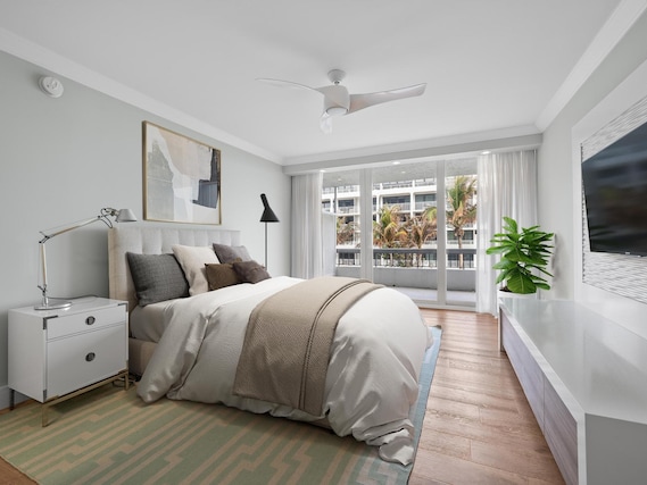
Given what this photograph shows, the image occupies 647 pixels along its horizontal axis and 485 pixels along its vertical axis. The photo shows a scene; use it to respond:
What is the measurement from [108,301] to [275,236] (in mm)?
3088

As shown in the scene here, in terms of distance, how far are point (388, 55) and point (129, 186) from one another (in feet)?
8.08

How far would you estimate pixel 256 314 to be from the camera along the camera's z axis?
6.88 ft

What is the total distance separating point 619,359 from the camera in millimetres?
1515

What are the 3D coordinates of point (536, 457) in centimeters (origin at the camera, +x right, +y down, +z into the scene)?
(103, 105, 159)

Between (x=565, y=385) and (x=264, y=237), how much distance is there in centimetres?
422

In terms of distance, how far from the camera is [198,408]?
2.04m

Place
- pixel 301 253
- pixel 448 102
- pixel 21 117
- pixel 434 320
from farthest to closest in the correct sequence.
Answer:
pixel 301 253 → pixel 434 320 → pixel 448 102 → pixel 21 117

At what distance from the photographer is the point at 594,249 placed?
2389 millimetres

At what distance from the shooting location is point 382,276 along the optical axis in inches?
213

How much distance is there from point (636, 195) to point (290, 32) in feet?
7.37

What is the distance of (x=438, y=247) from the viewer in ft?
15.9

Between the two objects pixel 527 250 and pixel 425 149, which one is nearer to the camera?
pixel 527 250

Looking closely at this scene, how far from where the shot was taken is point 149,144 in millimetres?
3095

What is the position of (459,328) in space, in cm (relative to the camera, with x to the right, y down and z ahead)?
(160, 101, 382)

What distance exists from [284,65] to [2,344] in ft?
9.04

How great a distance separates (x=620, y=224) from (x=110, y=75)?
3822 mm

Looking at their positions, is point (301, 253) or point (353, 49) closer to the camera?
point (353, 49)

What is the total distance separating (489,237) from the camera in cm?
444

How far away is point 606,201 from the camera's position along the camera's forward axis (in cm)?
211

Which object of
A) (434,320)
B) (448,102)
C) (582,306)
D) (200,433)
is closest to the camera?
(200,433)

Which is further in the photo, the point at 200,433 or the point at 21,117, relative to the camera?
the point at 21,117

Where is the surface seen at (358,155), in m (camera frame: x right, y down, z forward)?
(0.54, -1.34, 4.97)
